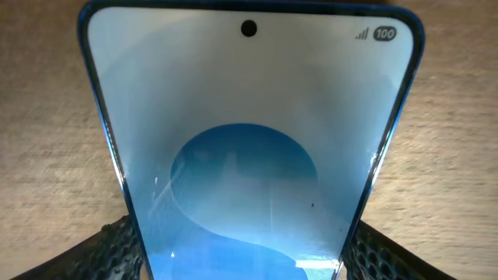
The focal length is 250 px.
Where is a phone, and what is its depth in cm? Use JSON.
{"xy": [251, 89], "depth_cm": 5.9}
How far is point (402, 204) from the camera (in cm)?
9.0
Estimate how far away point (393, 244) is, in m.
0.070
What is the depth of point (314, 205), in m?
0.077
